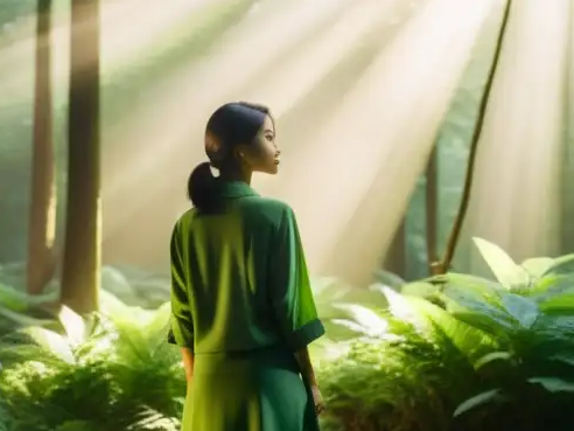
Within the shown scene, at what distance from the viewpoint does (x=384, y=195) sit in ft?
62.1

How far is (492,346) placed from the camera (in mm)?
6026

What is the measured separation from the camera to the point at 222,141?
3.83 m

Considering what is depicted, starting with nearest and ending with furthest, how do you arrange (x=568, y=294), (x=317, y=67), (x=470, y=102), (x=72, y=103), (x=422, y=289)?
1. (x=568, y=294)
2. (x=422, y=289)
3. (x=72, y=103)
4. (x=317, y=67)
5. (x=470, y=102)

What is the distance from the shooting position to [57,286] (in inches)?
575

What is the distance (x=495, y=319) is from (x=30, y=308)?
764 cm

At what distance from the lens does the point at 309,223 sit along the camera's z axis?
2153 cm

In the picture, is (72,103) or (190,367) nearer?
(190,367)

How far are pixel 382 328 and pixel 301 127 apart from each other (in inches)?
458

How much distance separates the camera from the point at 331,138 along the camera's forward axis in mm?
18752

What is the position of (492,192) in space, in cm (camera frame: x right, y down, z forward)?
(801, -93, 3506)

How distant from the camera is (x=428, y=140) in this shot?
54.9 feet

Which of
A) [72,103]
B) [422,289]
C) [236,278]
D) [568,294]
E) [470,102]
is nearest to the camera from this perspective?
[236,278]

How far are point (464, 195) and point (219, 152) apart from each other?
421cm

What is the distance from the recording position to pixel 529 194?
118 feet

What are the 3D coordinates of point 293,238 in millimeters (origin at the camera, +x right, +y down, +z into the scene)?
(24, 100, 3753)

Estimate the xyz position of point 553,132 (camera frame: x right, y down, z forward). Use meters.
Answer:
(9.71, -3.06, 32.99)

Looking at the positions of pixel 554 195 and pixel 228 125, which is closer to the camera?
pixel 228 125

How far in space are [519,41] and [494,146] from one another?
19.9ft

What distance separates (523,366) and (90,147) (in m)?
5.53

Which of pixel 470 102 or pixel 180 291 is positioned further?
pixel 470 102

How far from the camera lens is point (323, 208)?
70.6 feet

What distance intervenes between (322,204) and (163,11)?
22.0 feet
